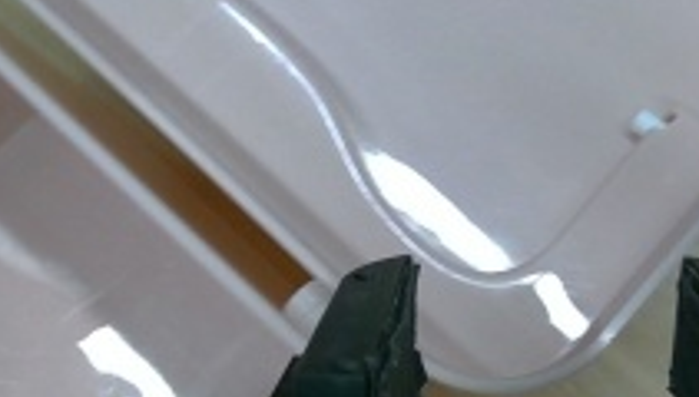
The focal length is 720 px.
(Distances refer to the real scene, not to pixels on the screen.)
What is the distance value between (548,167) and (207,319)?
0.491 ft

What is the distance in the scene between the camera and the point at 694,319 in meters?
0.084

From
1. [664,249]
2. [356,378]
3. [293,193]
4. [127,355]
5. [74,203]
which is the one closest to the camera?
[356,378]

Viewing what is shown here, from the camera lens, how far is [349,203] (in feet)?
0.510

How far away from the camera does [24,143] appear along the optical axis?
0.296 m

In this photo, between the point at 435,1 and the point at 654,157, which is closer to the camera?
the point at 654,157

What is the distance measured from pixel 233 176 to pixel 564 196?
0.071 m

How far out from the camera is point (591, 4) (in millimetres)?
181

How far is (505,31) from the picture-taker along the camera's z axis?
18.1 cm

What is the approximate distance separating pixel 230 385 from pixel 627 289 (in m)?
0.165

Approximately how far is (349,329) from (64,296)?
0.223 meters

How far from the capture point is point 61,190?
0.291 meters

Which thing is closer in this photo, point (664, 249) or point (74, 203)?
point (664, 249)

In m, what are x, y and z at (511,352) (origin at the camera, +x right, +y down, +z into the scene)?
(0.031, 0.029, 0.132)

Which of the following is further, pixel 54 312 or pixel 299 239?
pixel 54 312

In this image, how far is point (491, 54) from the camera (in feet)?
0.586

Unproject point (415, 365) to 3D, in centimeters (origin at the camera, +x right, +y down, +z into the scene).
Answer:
(0.9, 2.2, 9.2)

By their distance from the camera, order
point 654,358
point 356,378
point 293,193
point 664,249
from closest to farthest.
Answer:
1. point 356,378
2. point 664,249
3. point 293,193
4. point 654,358

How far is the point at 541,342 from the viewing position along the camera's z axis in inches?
5.21

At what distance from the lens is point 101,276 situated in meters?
0.279

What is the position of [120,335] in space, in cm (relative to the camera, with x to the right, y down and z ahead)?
(-8.0, 5.0, 27.1)

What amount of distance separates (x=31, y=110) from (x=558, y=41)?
0.203 meters

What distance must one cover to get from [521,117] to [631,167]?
0.102ft
